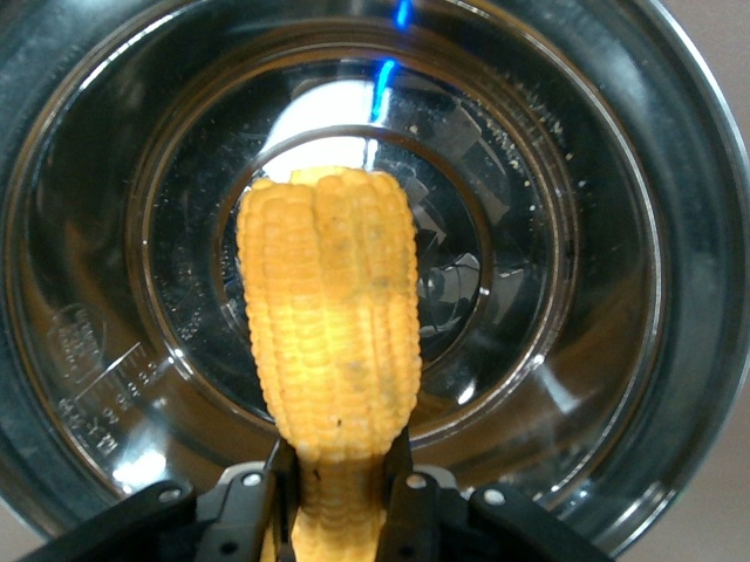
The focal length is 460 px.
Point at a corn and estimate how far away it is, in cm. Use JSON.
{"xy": [324, 237], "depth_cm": 11.1}
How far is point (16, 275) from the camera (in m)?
0.152
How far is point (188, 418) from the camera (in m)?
0.205
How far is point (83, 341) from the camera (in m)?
0.175
